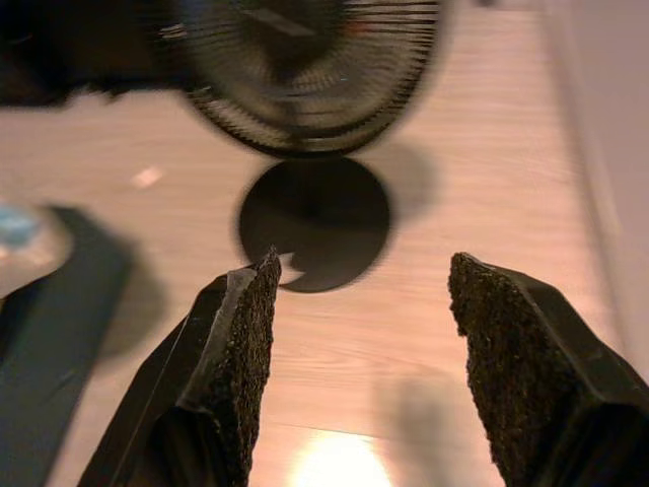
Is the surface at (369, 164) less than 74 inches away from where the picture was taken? yes
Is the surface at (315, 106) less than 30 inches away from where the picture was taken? yes
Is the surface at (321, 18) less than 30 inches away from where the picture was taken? yes
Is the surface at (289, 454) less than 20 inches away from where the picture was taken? no
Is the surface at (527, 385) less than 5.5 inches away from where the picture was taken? yes
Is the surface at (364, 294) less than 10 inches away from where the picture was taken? no
